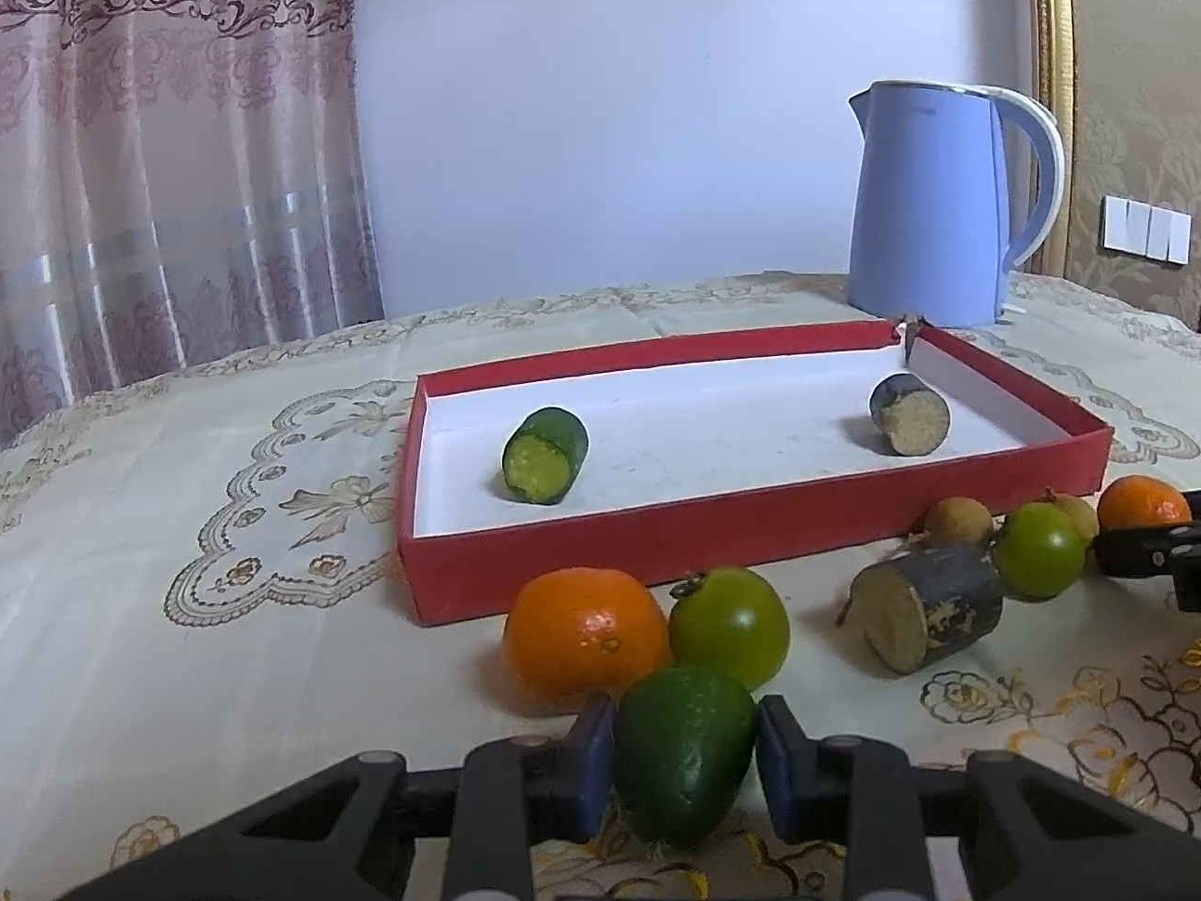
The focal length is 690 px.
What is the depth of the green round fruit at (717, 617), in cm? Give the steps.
Real size ~ 3.4 cm
Endpoints: (676, 601), (789, 646)
Size in the image = sqrt((789 - 676)**2 + (646 - 601)**2) = 122 px
Distance from the camera = focal length * real size / size in the image = 690 * 3.4 / 122 = 19.2 cm
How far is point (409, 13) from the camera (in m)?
0.939
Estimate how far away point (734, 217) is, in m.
1.124
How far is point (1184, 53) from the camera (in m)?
0.693
